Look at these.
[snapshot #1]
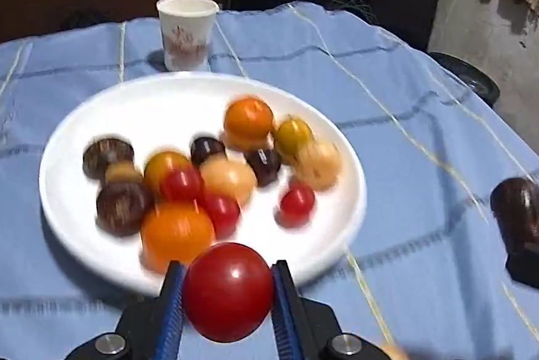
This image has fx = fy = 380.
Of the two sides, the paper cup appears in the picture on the left.
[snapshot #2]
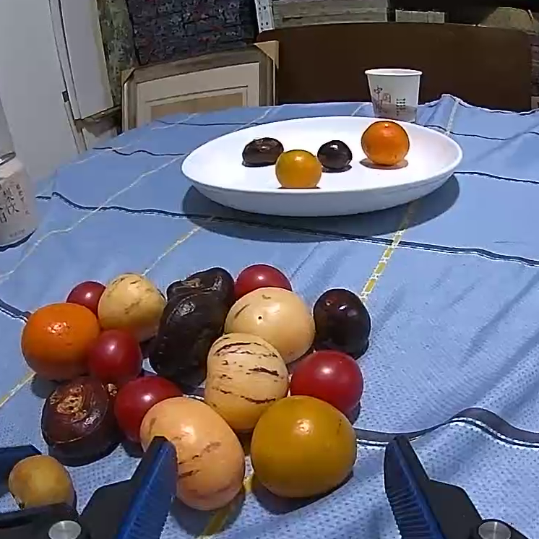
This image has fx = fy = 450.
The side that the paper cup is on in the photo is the right.
